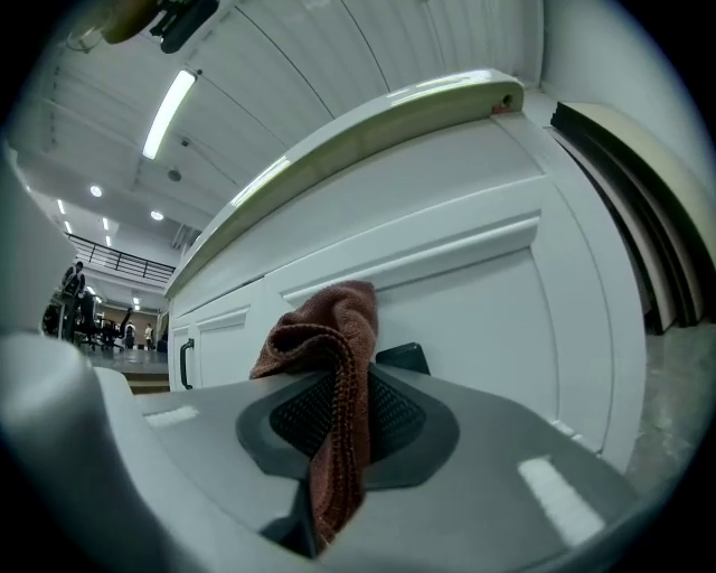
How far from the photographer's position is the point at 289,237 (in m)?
0.185

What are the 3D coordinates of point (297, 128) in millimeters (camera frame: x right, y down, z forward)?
(-762, -1915, 1613)

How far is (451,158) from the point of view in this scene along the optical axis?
12.1cm

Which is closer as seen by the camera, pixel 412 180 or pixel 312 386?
pixel 312 386

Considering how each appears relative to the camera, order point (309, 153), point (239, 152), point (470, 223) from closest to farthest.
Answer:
point (470, 223) < point (309, 153) < point (239, 152)

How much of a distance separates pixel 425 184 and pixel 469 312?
10.9cm

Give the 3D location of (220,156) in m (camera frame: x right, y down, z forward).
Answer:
(-1.912, -1.745, 1.635)

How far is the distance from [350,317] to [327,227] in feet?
0.326

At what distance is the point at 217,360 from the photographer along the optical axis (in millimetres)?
216

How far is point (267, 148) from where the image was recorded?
1.774 m

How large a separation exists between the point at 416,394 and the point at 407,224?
110 millimetres

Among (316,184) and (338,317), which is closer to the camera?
(338,317)

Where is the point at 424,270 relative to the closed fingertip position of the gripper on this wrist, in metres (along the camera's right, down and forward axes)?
(0.054, -0.061, 0.008)

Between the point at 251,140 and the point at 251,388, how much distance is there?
2776 millimetres

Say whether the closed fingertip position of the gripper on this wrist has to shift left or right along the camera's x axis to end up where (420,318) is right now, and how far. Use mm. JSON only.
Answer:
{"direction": "right", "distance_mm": 51}

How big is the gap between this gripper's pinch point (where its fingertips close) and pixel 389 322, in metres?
0.041

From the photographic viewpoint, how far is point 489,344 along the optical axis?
8.9 cm

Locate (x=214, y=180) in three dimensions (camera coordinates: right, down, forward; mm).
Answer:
(-2257, -1576, 1935)

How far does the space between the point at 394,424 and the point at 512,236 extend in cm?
13.5

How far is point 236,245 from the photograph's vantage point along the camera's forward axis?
0.247m

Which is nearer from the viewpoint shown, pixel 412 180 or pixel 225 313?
pixel 412 180

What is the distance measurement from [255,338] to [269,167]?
0.734ft

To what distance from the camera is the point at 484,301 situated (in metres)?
0.096

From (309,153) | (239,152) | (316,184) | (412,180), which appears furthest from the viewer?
(239,152)

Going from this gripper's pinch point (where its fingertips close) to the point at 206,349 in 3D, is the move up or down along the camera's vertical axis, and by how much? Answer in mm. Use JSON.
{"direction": "down", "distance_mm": 76}

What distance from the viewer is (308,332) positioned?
9.0cm

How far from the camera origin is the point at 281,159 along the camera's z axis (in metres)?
0.179
